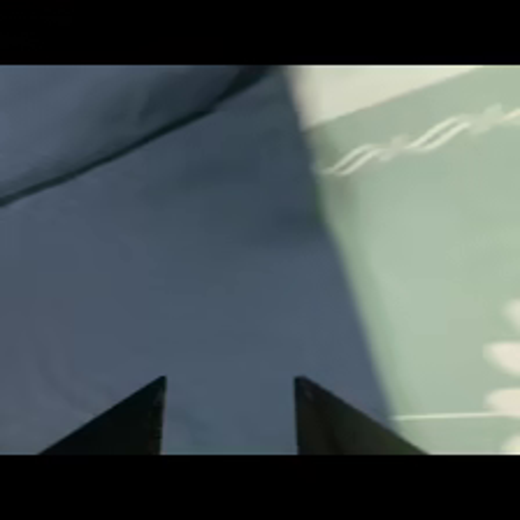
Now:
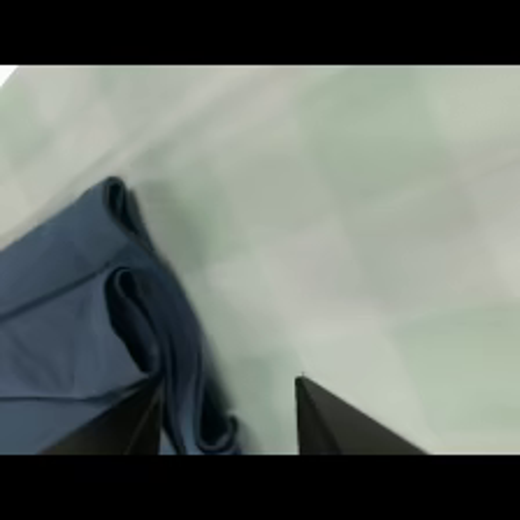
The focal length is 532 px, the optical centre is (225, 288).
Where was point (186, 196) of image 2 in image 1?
out of view
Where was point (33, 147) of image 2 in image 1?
out of view
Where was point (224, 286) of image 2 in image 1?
out of view
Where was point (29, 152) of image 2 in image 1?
out of view
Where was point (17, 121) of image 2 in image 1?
out of view
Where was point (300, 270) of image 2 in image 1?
out of view
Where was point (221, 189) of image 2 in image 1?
out of view
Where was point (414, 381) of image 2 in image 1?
out of view
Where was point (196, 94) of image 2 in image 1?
out of view
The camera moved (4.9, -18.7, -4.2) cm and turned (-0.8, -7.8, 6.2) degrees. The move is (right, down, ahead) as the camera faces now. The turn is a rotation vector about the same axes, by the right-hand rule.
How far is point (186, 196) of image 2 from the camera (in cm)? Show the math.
Match in image 1: out of view, so can't triangulate
Depth by eye ≈ 22.8 cm
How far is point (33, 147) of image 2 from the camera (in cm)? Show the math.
Match in image 1: out of view, so can't triangulate
Depth by eye ≈ 27.6 cm
